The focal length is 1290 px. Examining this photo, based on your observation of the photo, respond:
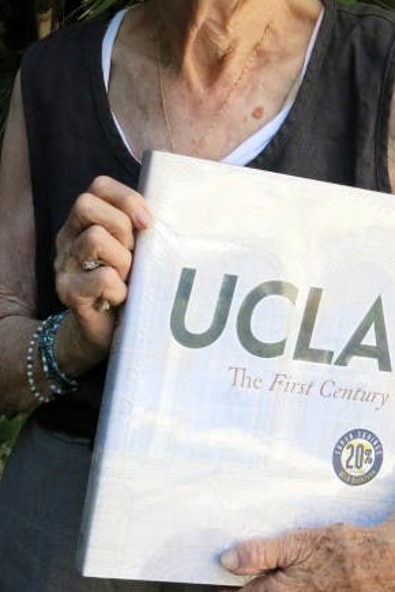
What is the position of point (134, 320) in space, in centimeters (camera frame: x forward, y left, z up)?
(120, 6, -2)

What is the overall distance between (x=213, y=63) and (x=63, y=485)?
0.50 meters

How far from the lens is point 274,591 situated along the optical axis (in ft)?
4.11

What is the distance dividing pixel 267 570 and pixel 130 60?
600 mm

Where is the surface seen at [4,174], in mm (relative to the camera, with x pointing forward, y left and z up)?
(1534, 230, 145)

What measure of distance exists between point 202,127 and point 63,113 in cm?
16

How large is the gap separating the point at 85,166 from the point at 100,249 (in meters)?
0.28

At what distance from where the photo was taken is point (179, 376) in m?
1.21

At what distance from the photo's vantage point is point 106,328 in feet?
4.15

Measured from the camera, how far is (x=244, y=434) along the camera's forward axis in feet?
4.04

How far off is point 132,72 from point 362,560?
23.7 inches

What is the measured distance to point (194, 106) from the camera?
4.68 ft

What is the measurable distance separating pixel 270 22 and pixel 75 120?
0.81ft

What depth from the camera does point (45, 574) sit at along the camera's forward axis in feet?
4.79

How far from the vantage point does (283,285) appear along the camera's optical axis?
1.21m

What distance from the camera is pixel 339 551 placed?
1250mm

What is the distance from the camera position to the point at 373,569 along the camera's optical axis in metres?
1.25

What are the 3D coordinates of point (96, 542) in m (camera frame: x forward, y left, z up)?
(1.23, 0.10, -0.23)
